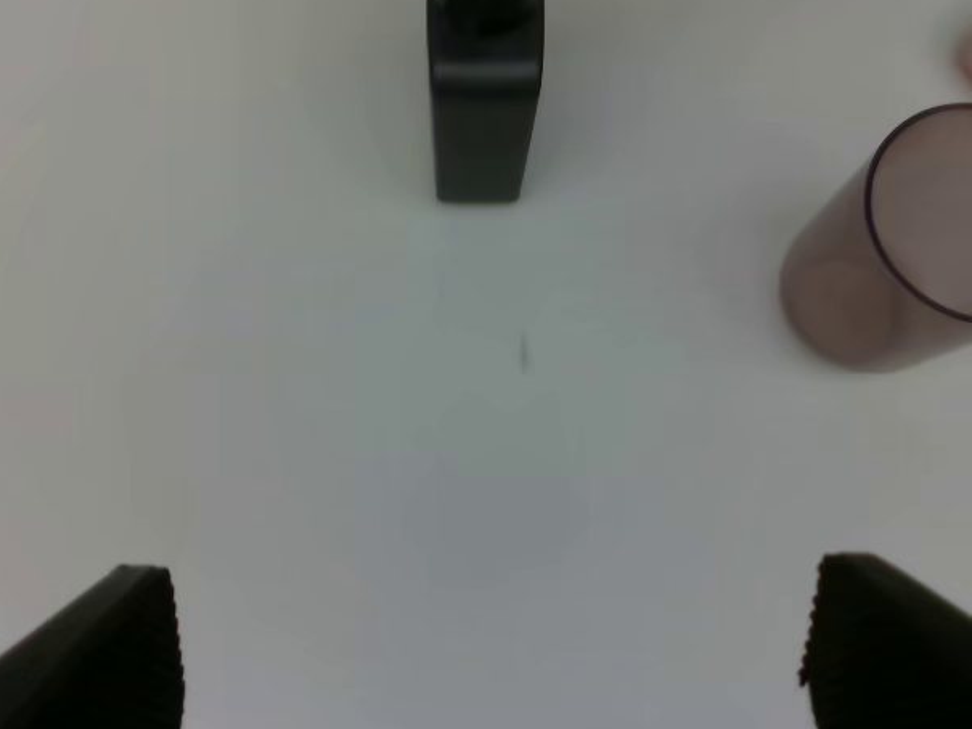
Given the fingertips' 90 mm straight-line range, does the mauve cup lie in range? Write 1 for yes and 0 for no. 0
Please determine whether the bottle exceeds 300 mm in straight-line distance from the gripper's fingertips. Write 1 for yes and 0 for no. 0
